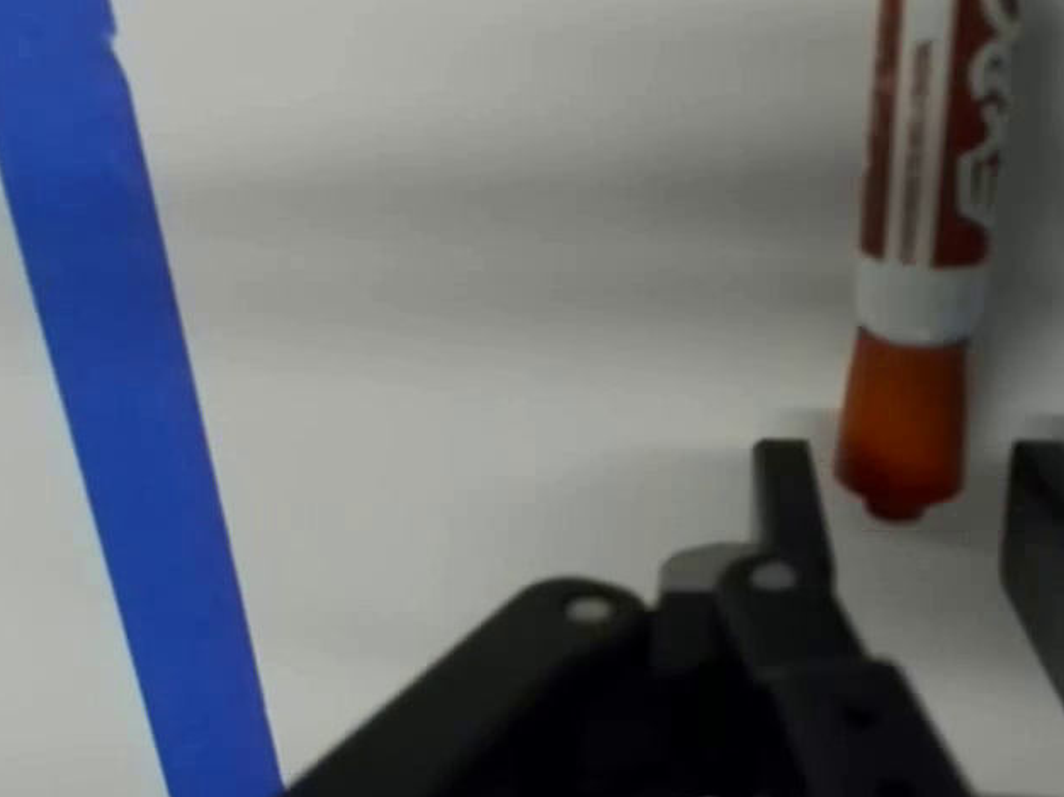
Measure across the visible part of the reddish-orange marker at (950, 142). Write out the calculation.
Real size ~ 1.7 cm
Opposite edges: (867, 134), (1007, 149)
Size in the image = sqrt((1007 - 867)**2 + (149 - 134)**2) = 141 px
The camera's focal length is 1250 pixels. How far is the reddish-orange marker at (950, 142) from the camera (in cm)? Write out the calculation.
Depth = focal length * real size / size in the image = 1250 * 1.7 / 141 = 15.1 cm
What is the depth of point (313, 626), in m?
0.215
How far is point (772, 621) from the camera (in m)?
0.119
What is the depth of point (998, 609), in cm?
20.0
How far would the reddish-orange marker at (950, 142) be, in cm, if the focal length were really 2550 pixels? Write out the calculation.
Depth = focal length * real size / size in the image = 2550 * 1.7 / 141 = 30.7 cm
